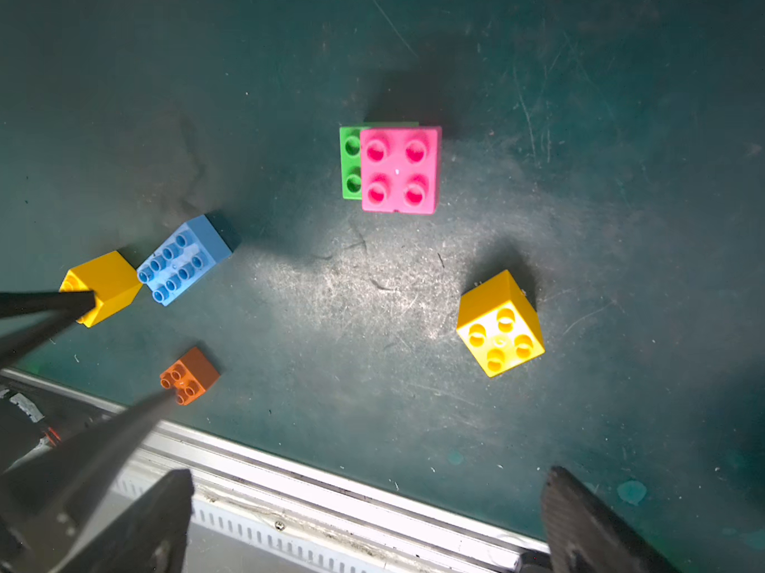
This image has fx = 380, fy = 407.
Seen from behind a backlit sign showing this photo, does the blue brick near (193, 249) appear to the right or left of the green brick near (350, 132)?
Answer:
Right.
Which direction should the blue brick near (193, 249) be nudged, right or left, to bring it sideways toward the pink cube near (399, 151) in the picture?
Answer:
Right.
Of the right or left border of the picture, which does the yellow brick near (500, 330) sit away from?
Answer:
Left.
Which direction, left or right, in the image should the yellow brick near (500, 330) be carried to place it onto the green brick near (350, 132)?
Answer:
Left.
